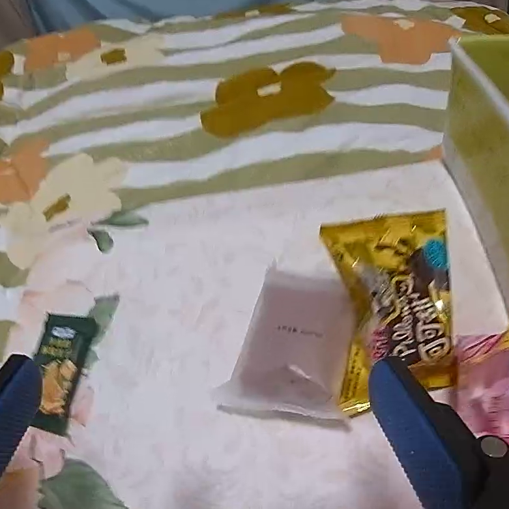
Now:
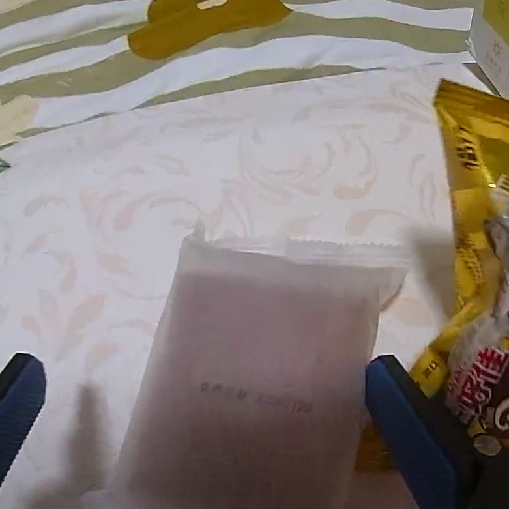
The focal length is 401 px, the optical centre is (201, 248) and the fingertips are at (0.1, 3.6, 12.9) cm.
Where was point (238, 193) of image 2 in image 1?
[293, 246]
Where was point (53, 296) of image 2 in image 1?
[189, 298]
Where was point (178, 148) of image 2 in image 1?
[258, 220]
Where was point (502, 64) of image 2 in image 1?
[457, 163]
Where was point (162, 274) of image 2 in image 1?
[251, 287]
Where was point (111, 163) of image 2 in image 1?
[218, 226]
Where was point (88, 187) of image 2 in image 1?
[205, 238]
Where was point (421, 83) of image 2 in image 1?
[406, 180]
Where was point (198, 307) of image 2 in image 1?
[273, 303]
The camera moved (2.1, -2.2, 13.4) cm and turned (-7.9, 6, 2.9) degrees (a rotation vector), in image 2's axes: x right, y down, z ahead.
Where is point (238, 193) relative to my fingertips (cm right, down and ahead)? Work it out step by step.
Match in image 1: (293, 246)
Lens distortion: too large to triangulate
Estimated depth: about 16.1 cm
Right of the camera = (x - centre x) * depth / focal length = (238 - 201) * 16.1 / 401 = 1.5 cm
Down from the camera = (y - centre y) * depth / focal length = (193 - 248) * 16.1 / 401 = -2.2 cm
From the fingertips = (right, down, depth) - fingertips = (1.5, -2.2, 16.1) - (0.1, 3.6, 12.9) = (1.4, -5.8, 3.2) cm
Is that point where the fingertips would close? no
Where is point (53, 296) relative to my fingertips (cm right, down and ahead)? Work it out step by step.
Match in image 1: (189, 298)
Lens distortion: too large to triangulate
Estimated depth: about 15.1 cm
Right of the camera: about -5.9 cm
Down from the camera: about 1.9 cm
From the fingertips = (right, down, depth) - fingertips = (-5.9, 1.9, 15.1) - (0.1, 3.6, 12.9) = (-6.0, -1.7, 2.2) cm
Is that point where the fingertips would close? no
